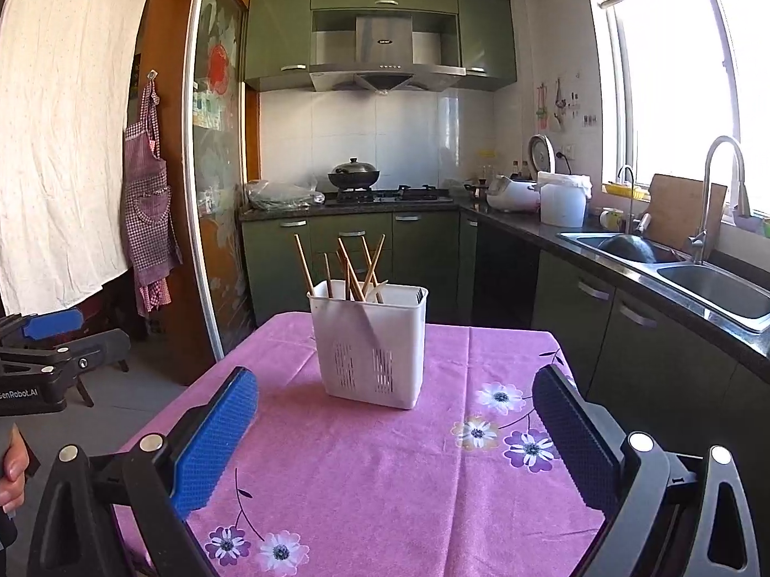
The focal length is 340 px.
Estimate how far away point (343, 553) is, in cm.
23.0
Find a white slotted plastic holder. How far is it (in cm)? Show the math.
Location: (370, 346)
Endpoints: (315, 340), (423, 348)
Span in the image = √((423 - 315)² + (348 - 340)²) = 108 px
True span ≈ 13.9 cm
Distance = focal length · true span / span in the image = 340 · 13.9 / 108 = 43.8 cm
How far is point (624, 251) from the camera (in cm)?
89.8
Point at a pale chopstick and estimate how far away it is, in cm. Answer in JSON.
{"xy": [352, 276], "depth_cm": 39.0}
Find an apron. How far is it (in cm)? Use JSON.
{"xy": [150, 241], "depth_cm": 115.3}
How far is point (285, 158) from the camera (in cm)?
220.5
